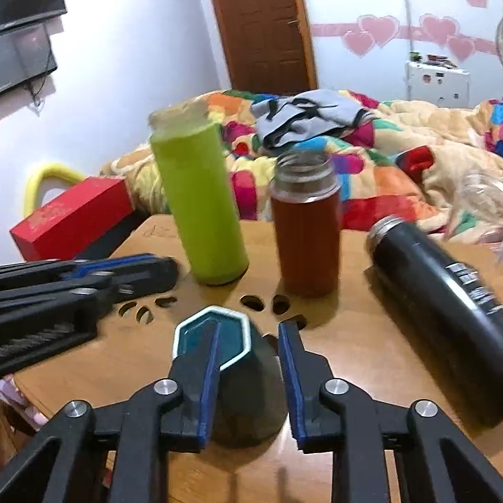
Starting above the green bottle at x=187, y=148, does the gripper need to move left in the image to reach the shorter brown bottle at x=304, y=187?
Answer: no
If you stood behind the lens, would the shorter brown bottle at x=304, y=187 be on your right compared to the green bottle at x=187, y=148?
Answer: yes
